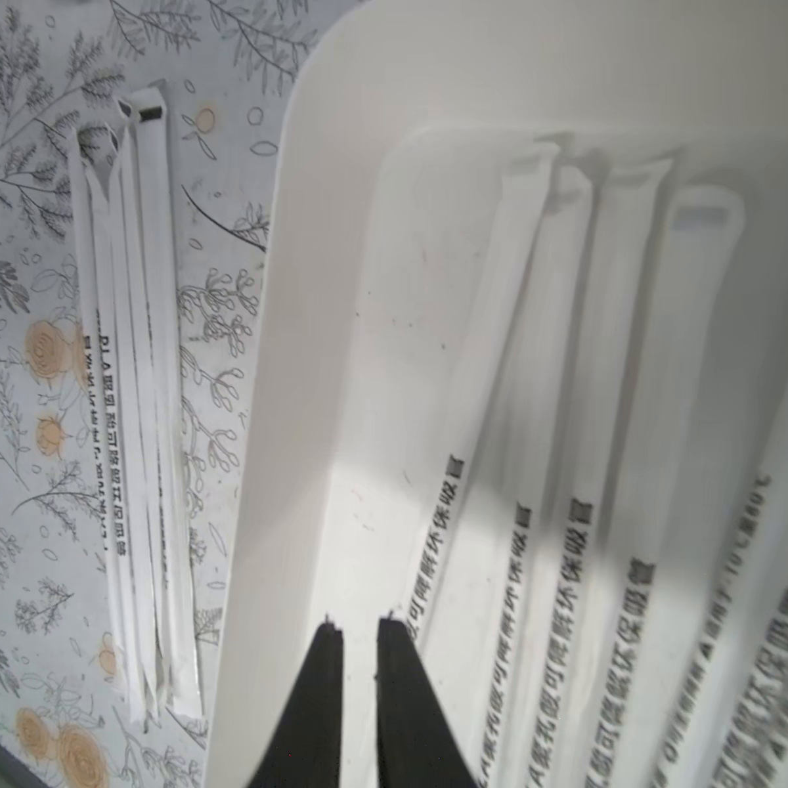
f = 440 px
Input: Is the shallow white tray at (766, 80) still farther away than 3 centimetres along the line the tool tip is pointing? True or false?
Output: true
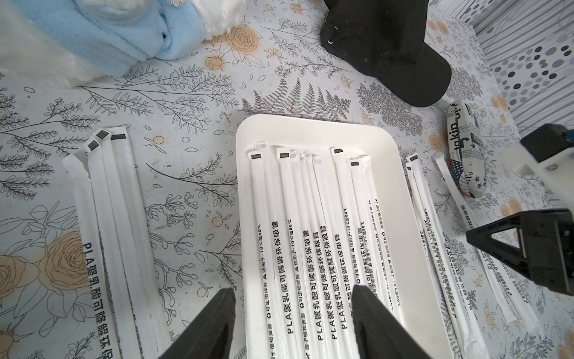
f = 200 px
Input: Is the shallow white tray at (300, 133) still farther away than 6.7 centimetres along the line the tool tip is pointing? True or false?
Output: true
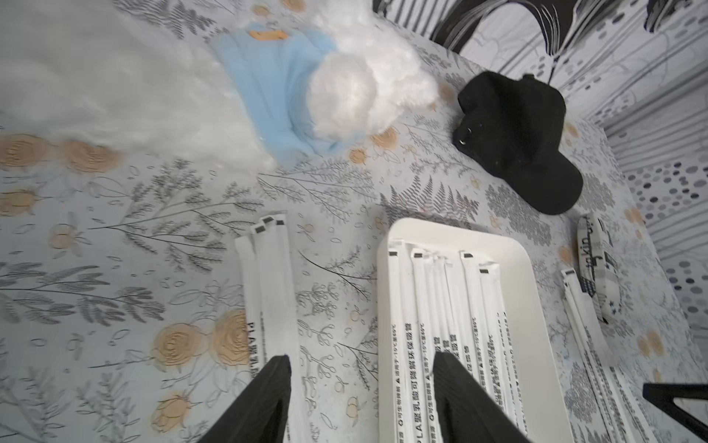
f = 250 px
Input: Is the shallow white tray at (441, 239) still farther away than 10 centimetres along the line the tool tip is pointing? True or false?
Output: true
